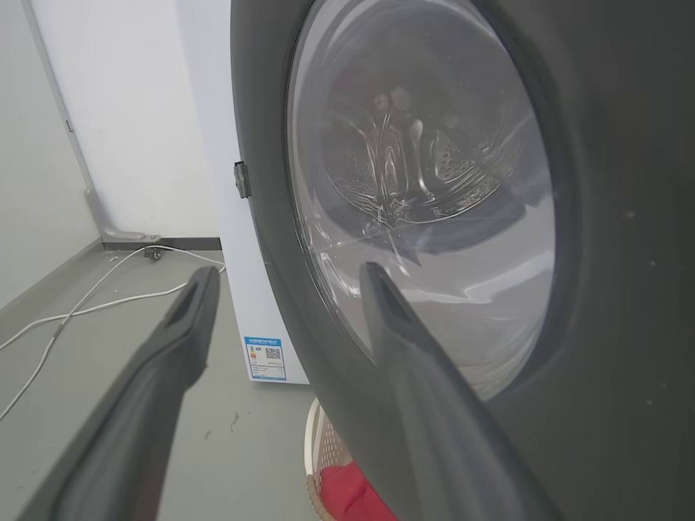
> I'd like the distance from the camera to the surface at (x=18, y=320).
It's roughly 898 mm from the lens.
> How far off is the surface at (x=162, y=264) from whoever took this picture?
Roughly 1156 mm from the viewpoint.
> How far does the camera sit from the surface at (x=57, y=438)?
The camera is 603 mm from the surface at (x=57, y=438).
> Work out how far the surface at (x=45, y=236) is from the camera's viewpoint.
Somewhere near 938 mm.
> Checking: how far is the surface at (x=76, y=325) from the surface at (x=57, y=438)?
It comes to 380 mm.
